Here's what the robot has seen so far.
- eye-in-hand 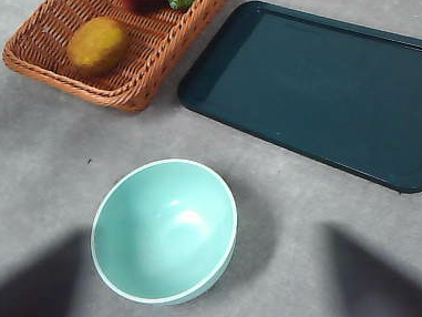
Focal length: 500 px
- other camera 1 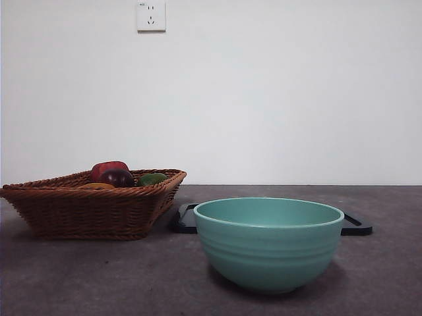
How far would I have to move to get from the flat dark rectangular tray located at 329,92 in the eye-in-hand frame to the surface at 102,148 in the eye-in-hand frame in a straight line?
~24.0 centimeters
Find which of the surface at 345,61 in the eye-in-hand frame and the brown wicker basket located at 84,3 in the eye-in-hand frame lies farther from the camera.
That's the brown wicker basket located at 84,3 in the eye-in-hand frame.
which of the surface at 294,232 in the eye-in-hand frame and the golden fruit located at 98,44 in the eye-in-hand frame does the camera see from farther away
I'd go with the golden fruit located at 98,44 in the eye-in-hand frame.
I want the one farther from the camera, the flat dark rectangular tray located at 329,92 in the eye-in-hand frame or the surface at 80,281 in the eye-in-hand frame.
The flat dark rectangular tray located at 329,92 in the eye-in-hand frame lies farther out.
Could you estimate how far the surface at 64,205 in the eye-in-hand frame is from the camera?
Roughly 50.0 centimeters.
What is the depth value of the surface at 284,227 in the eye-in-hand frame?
The depth is 43.5 centimeters.
